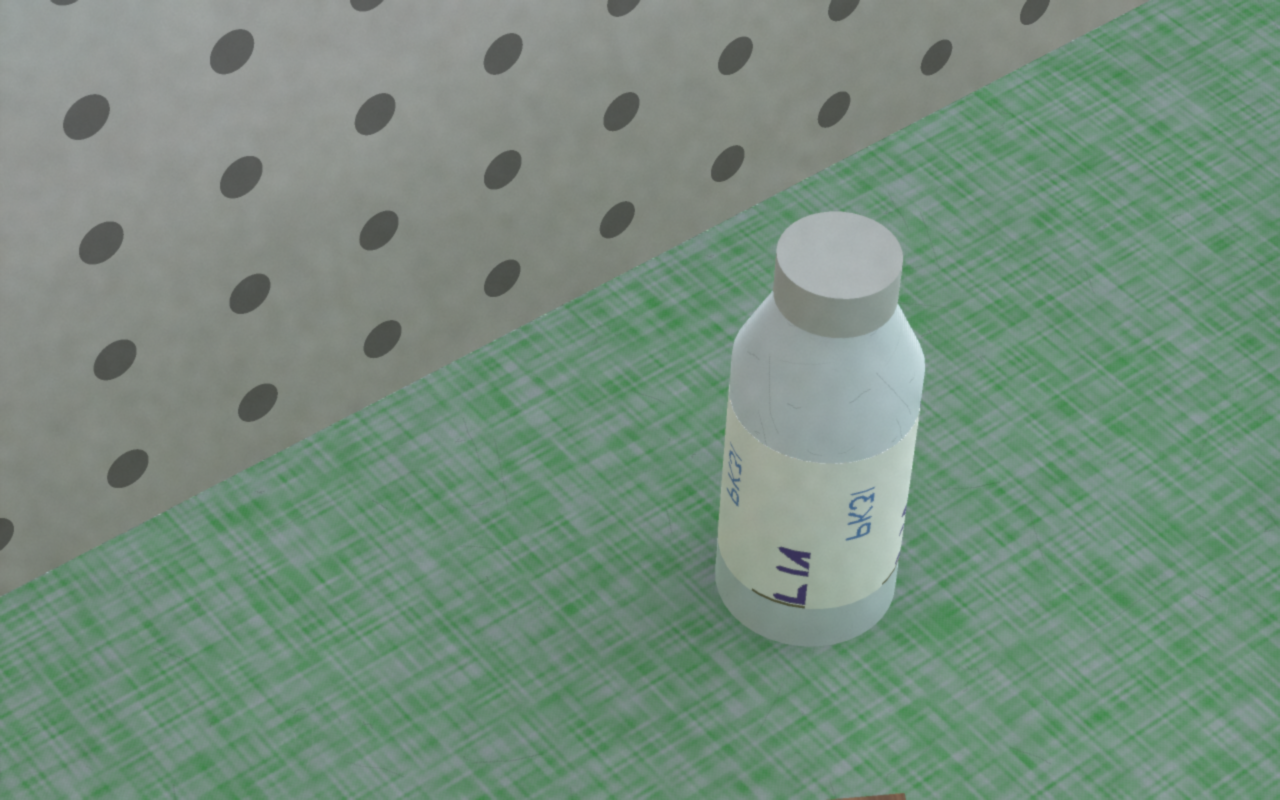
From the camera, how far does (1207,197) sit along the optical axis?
96.0 centimetres

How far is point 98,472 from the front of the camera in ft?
3.552

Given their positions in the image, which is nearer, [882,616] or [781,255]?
[781,255]

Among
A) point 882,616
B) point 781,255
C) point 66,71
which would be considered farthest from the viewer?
point 66,71

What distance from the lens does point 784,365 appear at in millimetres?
775

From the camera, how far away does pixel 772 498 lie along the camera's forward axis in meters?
0.799

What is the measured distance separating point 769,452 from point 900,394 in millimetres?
35

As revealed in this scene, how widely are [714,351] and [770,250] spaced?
0.045 metres

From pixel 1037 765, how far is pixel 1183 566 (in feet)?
0.264

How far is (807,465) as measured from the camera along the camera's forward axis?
78.6 centimetres

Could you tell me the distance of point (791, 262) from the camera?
0.765 m

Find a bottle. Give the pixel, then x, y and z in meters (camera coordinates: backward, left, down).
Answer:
[820, 437], at (-0.779, -0.043, 0.009)

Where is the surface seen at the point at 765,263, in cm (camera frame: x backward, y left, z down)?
(-93.4, -3.6, -3.9)

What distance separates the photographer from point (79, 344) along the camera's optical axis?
1038 mm

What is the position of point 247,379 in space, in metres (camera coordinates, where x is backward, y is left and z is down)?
(-1.103, 0.133, -0.007)

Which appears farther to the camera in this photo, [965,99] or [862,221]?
[965,99]

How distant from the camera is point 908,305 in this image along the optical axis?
36.36 inches

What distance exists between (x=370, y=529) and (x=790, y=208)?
0.568 feet
